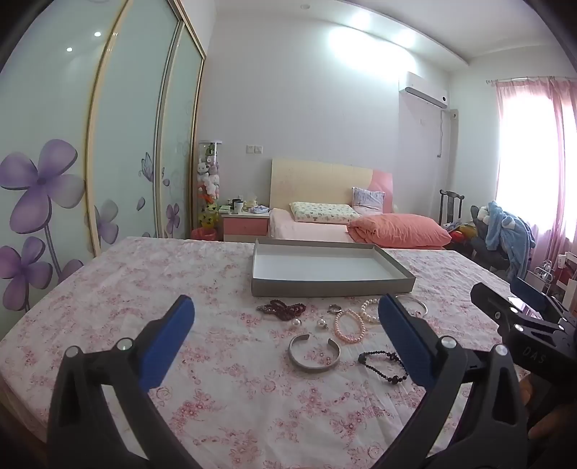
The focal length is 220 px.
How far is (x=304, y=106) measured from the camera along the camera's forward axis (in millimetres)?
2179

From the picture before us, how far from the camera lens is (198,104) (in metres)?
2.009

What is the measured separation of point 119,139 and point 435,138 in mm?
3568

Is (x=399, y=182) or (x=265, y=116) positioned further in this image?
(x=399, y=182)

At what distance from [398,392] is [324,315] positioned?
0.172 m

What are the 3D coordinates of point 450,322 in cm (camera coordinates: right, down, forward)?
(29.5, 15.8, 29.7)

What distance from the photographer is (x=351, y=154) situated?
7.889 feet

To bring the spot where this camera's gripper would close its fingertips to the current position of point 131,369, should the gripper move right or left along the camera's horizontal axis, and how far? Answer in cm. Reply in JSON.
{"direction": "left", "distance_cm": 5.1}

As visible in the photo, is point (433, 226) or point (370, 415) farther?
point (433, 226)

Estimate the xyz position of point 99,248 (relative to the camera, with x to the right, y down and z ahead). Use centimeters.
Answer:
(-85.8, 6.1, 73.9)

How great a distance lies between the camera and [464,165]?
226.8 centimetres

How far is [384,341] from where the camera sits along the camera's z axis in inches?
10.68

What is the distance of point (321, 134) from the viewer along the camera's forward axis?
2298 mm

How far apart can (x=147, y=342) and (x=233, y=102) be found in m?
2.556

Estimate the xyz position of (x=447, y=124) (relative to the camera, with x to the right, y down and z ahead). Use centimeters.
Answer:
(244.0, -168.9, 240.4)

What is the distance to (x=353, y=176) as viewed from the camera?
2.416 m

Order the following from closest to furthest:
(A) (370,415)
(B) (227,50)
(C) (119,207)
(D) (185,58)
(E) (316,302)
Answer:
(A) (370,415) < (E) (316,302) < (C) (119,207) < (D) (185,58) < (B) (227,50)

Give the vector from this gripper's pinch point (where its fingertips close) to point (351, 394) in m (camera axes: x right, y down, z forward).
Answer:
(0.070, 0.139, 0.059)

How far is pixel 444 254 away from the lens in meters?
0.643

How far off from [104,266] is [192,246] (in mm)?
247

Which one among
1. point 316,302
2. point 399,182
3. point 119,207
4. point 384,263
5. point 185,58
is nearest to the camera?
point 316,302

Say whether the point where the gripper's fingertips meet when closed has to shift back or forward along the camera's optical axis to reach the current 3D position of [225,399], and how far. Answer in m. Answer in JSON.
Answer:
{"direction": "forward", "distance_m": 0.043}

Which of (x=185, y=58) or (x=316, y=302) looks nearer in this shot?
(x=316, y=302)

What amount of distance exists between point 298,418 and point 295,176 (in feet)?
7.628

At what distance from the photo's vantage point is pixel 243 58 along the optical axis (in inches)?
74.87

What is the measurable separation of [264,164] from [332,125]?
3.002ft

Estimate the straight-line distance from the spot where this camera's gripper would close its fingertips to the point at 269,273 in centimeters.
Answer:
32.5
